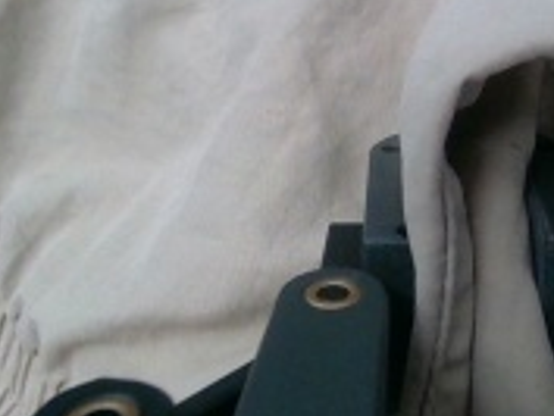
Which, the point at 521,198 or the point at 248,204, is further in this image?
the point at 248,204

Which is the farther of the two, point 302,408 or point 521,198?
point 521,198

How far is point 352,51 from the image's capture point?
146mm

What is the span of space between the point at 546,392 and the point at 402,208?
2.7cm

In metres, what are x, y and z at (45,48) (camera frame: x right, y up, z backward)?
(-0.059, 0.042, -0.186)

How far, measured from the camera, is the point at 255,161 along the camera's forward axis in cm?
14.2

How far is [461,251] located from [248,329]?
0.053 m

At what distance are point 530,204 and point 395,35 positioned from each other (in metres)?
0.076

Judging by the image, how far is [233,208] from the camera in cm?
13.9

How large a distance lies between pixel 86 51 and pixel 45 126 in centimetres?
2.2

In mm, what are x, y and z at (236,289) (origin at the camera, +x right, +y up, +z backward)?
(-7, -14, -125)

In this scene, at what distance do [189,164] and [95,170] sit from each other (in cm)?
3.0

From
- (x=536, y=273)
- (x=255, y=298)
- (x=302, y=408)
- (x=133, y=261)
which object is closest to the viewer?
(x=302, y=408)

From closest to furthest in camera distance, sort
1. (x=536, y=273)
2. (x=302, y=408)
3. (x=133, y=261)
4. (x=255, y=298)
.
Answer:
(x=302, y=408), (x=536, y=273), (x=255, y=298), (x=133, y=261)

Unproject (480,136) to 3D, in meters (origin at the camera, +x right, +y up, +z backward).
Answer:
(0.026, 0.009, -0.085)

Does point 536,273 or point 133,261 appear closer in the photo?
point 536,273

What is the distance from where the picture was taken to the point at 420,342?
3.05 inches

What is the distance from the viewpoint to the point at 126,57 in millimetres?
175

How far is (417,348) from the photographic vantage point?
3.06 inches

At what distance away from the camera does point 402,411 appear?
0.079 metres

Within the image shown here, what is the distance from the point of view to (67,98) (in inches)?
7.17

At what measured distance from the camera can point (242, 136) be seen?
146mm

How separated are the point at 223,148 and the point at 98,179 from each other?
0.040 m
